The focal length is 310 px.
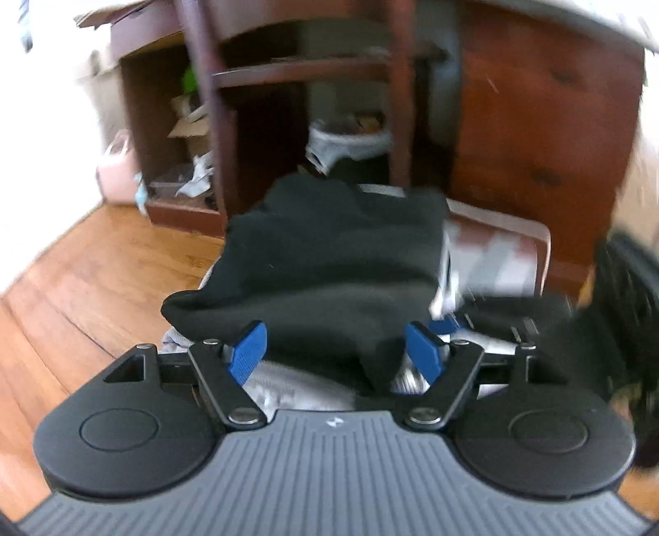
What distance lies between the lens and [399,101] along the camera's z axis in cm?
37.6

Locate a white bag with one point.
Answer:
(350, 140)

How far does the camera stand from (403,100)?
374 mm

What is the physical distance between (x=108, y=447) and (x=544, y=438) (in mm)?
91

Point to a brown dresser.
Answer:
(535,123)

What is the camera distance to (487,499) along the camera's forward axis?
0.04 metres

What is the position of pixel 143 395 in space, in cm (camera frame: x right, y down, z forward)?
(-4.9, 3.3, 6.1)

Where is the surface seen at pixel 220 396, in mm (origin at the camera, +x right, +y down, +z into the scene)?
(-30, 34, 69)

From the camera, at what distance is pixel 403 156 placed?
1.386ft

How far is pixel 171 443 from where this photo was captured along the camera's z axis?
0.155 ft

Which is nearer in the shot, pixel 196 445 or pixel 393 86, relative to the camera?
pixel 196 445

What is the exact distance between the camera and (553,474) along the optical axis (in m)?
0.04

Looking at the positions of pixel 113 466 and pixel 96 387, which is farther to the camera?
pixel 96 387

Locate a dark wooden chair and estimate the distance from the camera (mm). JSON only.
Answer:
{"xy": [395, 103], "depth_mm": 380}

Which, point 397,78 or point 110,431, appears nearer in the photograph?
point 110,431

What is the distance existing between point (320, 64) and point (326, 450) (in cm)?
43.3

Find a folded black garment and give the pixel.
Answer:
(337, 247)

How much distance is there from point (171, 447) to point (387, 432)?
0.147ft

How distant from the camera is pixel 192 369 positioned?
86 mm

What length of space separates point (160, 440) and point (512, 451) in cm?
7.1

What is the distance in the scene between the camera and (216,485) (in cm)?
4.0
